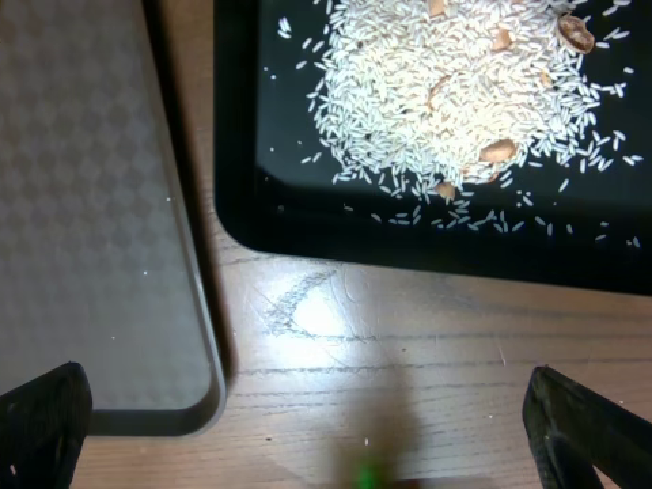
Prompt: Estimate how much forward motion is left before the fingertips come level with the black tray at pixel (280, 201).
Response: Around 6 inches

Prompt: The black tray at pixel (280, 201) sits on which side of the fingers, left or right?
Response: Left

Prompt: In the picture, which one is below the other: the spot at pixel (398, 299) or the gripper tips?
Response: The gripper tips

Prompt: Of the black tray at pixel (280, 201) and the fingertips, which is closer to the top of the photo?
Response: The black tray at pixel (280, 201)

